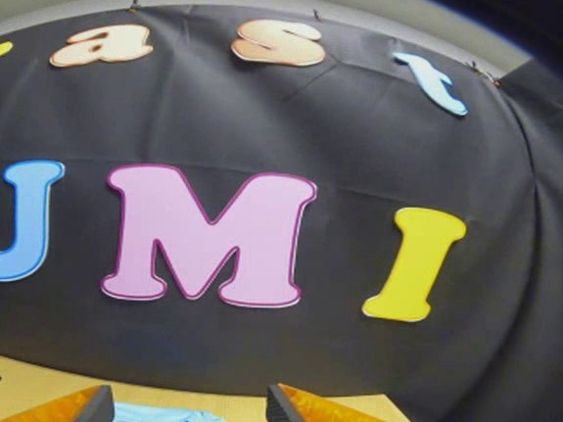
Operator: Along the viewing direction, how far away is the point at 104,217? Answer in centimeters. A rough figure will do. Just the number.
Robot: 50
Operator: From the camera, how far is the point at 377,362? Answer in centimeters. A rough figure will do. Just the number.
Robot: 64
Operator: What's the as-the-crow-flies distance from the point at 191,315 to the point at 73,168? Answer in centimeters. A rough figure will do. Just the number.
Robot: 43
